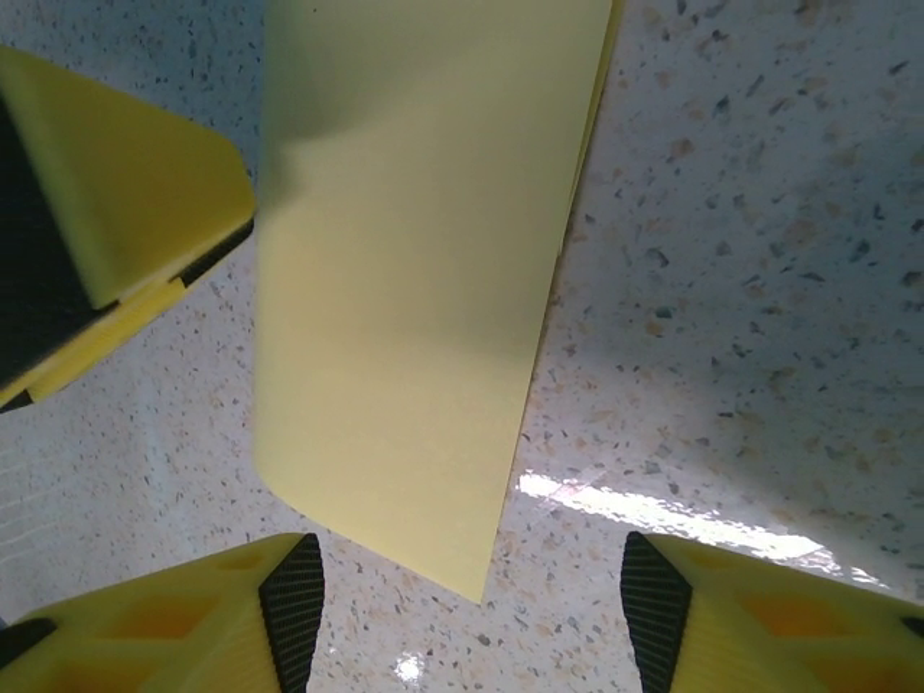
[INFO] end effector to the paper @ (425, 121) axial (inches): 2.8
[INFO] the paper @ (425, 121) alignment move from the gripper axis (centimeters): 1.1 left / 6.2 up
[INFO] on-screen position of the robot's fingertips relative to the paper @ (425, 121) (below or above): below
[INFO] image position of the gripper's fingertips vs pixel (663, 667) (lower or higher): higher
